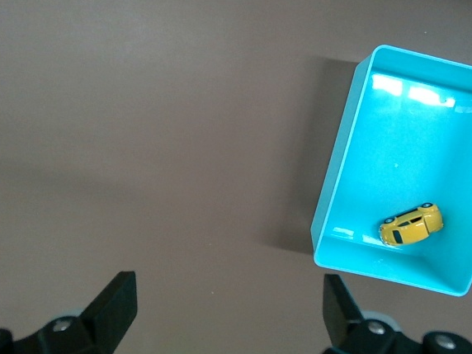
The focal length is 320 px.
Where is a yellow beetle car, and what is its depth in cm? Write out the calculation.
Location: (408, 228)
Edge pixels: (381, 238), (440, 214)
Apparent size = √((440 - 381)² + (238 - 214)²) = 64 px
True size ≈ 10.5 cm
Distance from the camera = focal length × true size / apparent size = 320 × 10.5 / 64 = 52.5 cm
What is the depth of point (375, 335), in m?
0.100
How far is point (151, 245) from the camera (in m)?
0.578
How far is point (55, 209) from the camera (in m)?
0.571
